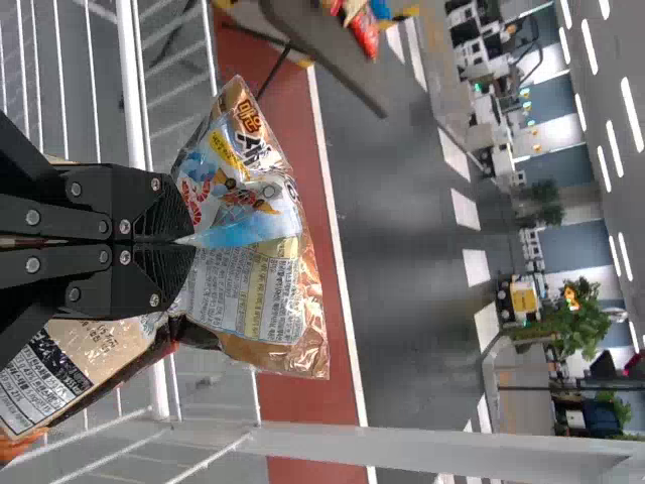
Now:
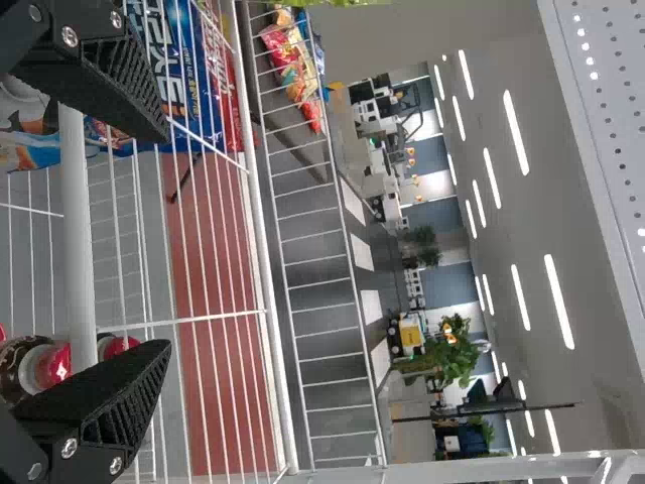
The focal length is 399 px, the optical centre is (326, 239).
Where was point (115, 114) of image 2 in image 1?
moved
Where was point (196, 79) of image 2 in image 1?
out of view
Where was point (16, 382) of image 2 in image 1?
out of view
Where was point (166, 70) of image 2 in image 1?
out of view
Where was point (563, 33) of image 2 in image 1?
out of view
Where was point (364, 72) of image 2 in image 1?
out of view
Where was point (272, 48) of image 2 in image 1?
out of view
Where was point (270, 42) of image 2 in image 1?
out of view
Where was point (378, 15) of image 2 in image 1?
out of view
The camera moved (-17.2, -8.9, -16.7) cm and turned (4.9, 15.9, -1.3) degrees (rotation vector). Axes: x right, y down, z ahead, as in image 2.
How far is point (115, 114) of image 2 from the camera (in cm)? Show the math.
Match in image 1: it moved, so can't triangulate
Estimated depth ≈ 13.5 cm
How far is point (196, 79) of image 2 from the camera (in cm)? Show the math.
Match in image 1: out of view, so can't triangulate
Estimated depth ≈ 43.8 cm
